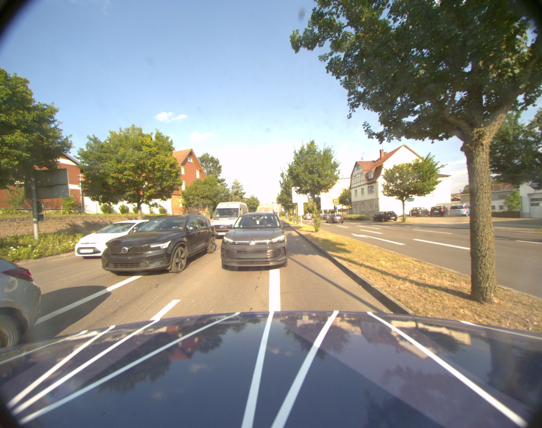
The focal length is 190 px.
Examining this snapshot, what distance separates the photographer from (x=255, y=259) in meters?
4.69

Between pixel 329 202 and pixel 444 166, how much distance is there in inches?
2180

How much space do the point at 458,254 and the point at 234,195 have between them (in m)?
49.6

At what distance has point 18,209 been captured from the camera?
649 inches

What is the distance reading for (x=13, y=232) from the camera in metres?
14.0

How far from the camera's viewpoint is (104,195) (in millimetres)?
13303

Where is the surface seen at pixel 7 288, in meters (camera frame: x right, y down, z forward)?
(-2.88, 0.79, 2.07)

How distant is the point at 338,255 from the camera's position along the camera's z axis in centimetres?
658

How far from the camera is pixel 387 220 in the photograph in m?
25.5

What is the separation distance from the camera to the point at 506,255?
21.1 ft

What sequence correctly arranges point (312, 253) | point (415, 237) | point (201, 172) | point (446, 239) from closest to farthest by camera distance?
point (312, 253)
point (446, 239)
point (415, 237)
point (201, 172)

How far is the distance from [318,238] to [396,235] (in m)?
5.42

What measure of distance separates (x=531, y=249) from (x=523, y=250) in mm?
636

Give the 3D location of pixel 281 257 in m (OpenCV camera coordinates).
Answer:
(0.24, 1.04, 4.84)

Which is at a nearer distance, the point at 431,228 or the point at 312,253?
the point at 312,253

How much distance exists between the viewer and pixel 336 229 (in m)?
17.9

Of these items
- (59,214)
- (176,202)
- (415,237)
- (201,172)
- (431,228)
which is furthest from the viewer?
(201,172)

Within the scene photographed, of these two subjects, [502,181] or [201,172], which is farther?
[201,172]

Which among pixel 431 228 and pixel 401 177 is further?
pixel 401 177

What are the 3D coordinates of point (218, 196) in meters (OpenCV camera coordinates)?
(-7.18, -2.67, 25.70)

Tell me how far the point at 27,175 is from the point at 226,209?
9.16 meters

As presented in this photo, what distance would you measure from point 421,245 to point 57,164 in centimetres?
1785

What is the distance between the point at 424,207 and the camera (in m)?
32.5
